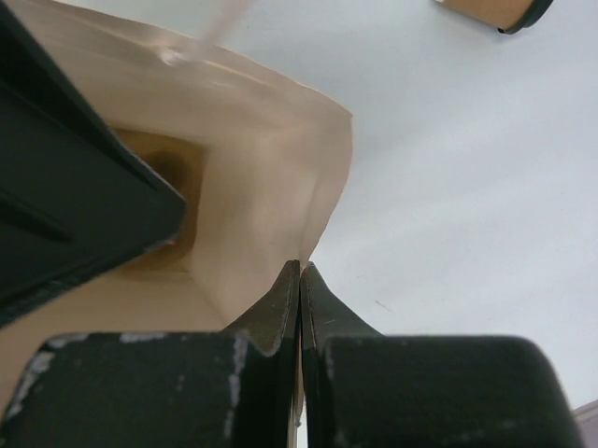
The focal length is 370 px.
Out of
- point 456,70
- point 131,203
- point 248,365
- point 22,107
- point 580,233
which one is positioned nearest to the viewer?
point 248,365

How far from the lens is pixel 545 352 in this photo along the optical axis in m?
0.491

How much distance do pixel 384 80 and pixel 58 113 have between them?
385 millimetres

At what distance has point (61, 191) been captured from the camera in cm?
7.3

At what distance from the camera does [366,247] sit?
43.0 cm

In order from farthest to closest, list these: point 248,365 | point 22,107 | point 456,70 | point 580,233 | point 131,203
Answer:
point 580,233, point 456,70, point 131,203, point 22,107, point 248,365

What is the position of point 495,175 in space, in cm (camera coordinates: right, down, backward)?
(23.9, -5.3, -43.8)

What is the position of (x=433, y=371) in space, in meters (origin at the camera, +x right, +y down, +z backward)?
(0.011, 0.013, -0.031)

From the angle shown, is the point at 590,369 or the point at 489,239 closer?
the point at 489,239

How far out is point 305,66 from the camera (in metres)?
0.391

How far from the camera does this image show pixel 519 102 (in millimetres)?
428

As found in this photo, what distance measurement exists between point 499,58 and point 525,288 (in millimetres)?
290

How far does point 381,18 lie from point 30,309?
0.427 m

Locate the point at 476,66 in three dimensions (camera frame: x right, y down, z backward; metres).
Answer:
(0.203, -0.176, -0.415)

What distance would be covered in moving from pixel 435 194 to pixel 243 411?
0.431m

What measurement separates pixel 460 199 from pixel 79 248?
434 mm

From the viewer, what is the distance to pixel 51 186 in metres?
0.072

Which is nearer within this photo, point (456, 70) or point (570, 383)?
point (456, 70)

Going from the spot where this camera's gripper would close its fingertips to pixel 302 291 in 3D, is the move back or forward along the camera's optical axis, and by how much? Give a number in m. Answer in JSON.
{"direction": "back", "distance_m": 0.042}

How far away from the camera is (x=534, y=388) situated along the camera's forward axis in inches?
1.16

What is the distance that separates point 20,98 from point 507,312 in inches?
21.23

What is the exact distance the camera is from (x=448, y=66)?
1.347 ft

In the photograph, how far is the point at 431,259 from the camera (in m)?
0.444

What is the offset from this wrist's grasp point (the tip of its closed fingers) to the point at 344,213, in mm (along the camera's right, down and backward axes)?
(53, -25, -270)

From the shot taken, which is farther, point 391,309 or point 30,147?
point 391,309

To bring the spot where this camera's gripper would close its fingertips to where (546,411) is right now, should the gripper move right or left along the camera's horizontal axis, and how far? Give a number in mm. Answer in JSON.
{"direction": "right", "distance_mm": 21}

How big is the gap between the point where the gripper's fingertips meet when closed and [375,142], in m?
0.296
